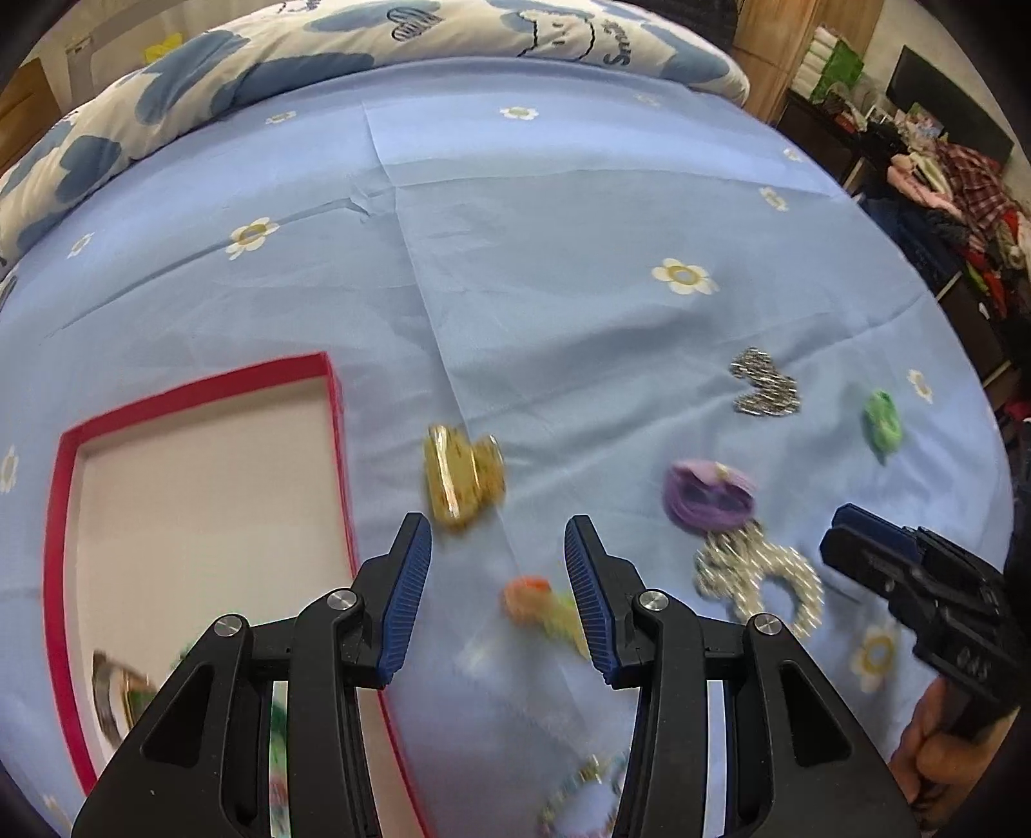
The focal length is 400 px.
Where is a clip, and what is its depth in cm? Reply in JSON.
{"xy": [461, 481], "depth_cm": 15.7}
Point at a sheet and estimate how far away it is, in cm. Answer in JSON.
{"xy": [547, 213], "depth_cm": 27.0}
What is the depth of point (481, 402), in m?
0.194
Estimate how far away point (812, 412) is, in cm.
21.3
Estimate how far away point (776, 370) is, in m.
0.227
